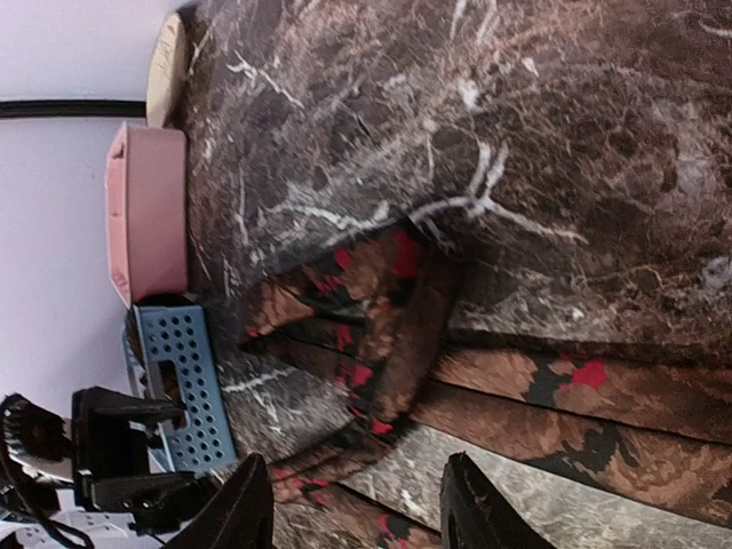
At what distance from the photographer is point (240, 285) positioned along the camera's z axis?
347 mm

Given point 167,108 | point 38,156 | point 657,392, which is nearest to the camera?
point 657,392

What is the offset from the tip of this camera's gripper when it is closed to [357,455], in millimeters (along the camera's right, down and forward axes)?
(1, 58, 128)

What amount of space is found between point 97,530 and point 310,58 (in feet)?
2.149

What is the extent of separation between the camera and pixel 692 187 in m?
0.089

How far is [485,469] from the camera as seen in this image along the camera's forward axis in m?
0.161

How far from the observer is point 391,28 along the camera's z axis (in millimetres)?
178

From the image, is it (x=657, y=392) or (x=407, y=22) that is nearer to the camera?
(x=657, y=392)

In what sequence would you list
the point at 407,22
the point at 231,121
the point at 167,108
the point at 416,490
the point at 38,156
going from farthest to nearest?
the point at 38,156 → the point at 167,108 → the point at 231,121 → the point at 416,490 → the point at 407,22

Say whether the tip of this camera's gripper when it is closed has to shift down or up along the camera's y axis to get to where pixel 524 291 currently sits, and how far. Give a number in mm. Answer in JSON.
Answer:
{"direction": "up", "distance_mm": 46}

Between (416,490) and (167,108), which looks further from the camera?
(167,108)

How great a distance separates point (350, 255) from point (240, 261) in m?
0.170

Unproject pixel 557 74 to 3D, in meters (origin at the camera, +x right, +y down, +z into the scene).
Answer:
(0.075, -0.074, 0.119)

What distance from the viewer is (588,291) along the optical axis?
0.399 feet

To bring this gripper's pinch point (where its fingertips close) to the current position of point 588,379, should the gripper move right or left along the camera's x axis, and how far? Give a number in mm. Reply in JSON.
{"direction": "right", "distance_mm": 83}

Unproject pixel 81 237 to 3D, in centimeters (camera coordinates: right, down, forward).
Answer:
(-55.3, -7.7, 65.9)

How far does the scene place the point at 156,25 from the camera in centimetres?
48.6

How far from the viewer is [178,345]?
0.406 metres

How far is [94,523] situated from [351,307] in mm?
552

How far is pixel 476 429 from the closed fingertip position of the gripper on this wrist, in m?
0.087

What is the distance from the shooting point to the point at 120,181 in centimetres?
57.2

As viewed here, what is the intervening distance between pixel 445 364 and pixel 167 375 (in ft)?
1.103

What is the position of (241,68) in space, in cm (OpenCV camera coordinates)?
(-10.5, -19.2, 31.9)

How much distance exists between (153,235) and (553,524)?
1.554 feet

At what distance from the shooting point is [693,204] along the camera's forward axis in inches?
3.52

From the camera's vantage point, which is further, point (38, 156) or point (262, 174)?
point (38, 156)

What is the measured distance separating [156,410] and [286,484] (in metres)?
0.110
